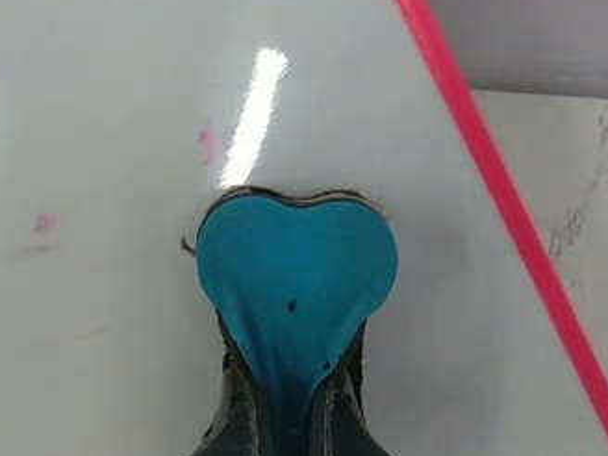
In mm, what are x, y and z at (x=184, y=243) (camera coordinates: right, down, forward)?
(-25, 3, 152)

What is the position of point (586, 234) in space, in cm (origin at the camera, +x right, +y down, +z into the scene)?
(10.5, 0.3, 26.8)

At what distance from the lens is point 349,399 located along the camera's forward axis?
12.3 centimetres

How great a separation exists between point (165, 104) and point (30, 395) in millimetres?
67

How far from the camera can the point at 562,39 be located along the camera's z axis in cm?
27.4

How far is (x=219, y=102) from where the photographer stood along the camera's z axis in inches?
6.15

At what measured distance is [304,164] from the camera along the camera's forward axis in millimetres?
159

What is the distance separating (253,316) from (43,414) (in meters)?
0.054

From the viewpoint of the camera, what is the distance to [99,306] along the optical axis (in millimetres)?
150

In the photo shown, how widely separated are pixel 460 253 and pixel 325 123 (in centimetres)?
4.3

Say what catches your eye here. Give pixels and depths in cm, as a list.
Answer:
- blue heart-shaped eraser [295,288]: 13.1 cm

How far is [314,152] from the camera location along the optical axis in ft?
0.523

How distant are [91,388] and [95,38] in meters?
0.072

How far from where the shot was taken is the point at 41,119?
0.148 m

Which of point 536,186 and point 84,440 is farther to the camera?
point 536,186

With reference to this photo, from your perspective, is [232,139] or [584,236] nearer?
[232,139]

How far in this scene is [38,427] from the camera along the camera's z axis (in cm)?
14.9
